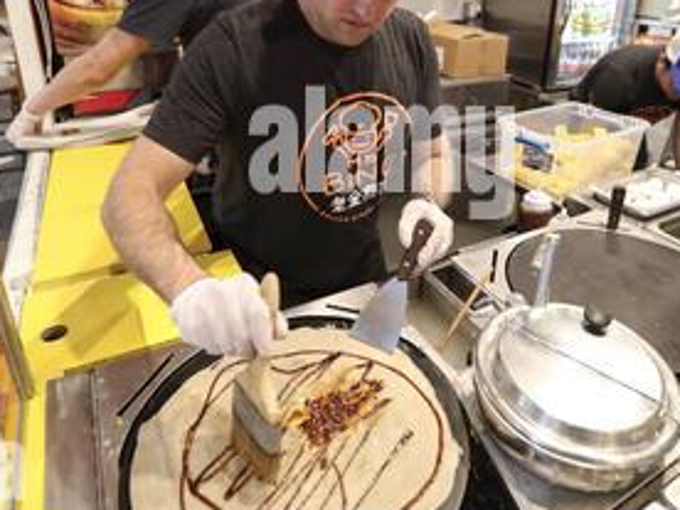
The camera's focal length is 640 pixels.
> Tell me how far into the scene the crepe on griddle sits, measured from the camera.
760 mm
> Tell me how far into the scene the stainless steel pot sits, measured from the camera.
734 mm
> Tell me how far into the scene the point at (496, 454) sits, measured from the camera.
750 mm
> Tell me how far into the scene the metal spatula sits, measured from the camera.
925 mm
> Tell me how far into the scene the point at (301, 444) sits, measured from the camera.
759 mm
